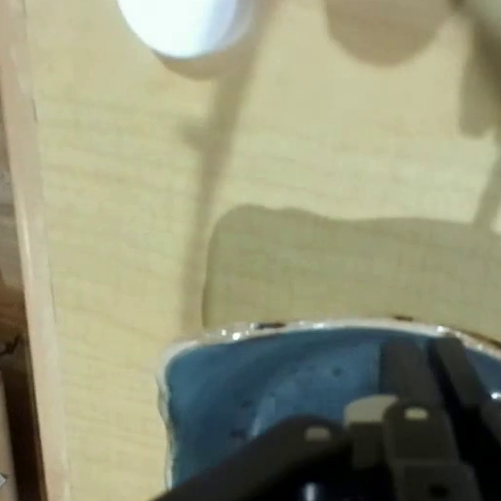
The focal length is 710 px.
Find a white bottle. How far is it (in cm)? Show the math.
Position in the image: (186, 7)
Edge pixels: (123, 14), (251, 14)
Size in the image = 251 - 123 = 128 px
Real size: about 4.1 cm
Distance from the camera = focal length * real size / size in the image = 710 * 4.1 / 128 = 22.7 cm
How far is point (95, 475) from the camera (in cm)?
34.9
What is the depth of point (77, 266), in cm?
29.9
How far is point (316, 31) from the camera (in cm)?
22.6
